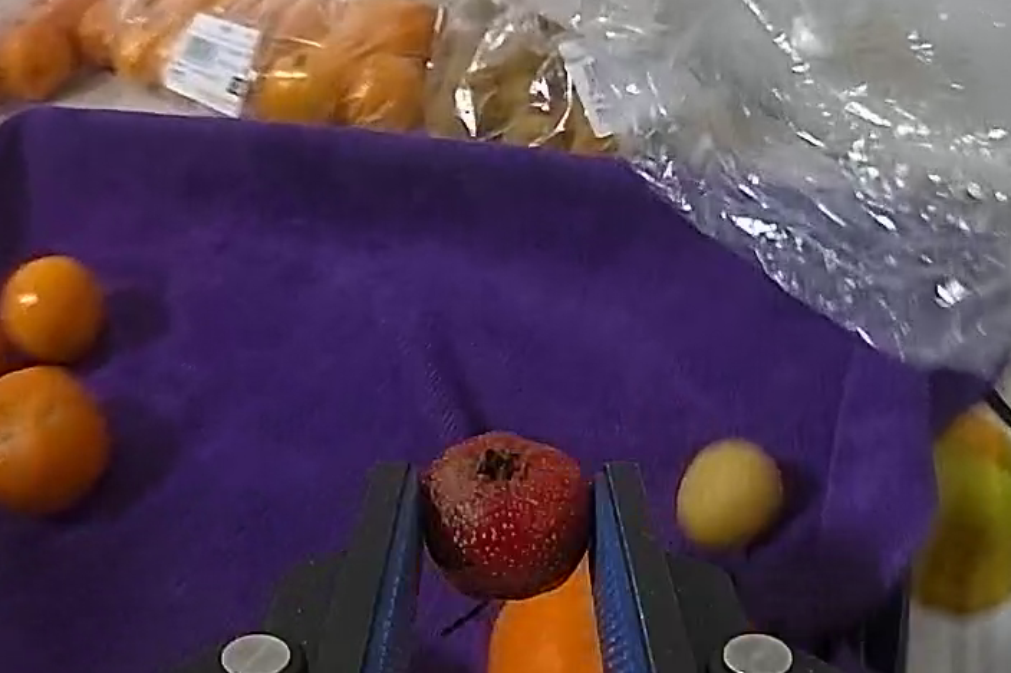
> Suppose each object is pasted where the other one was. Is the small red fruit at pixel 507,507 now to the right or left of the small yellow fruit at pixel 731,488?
Right.
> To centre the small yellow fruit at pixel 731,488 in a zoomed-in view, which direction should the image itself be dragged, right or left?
Left.
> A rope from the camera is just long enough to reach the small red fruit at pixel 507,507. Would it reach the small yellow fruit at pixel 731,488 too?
No.
